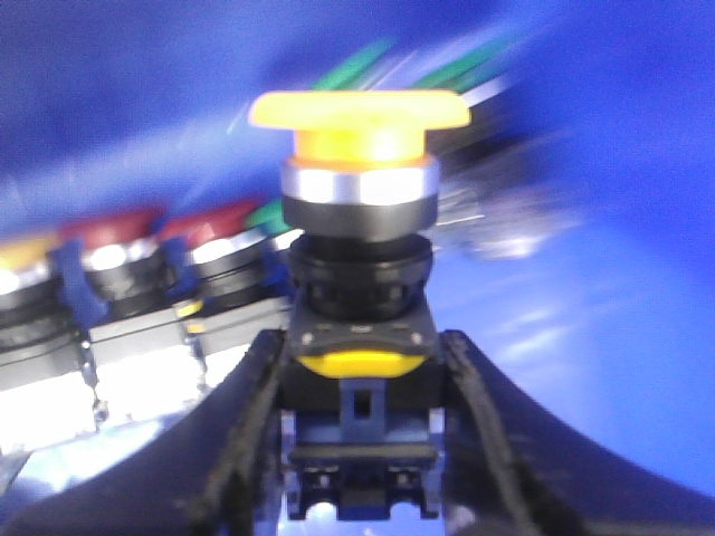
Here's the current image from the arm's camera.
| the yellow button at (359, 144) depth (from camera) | 0.101 meters |
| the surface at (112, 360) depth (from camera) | 0.205 meters |
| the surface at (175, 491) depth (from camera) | 0.066 meters |
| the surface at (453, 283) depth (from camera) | 0.261 meters |
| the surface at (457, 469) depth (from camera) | 0.102 meters |
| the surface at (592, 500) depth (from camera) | 0.062 meters |
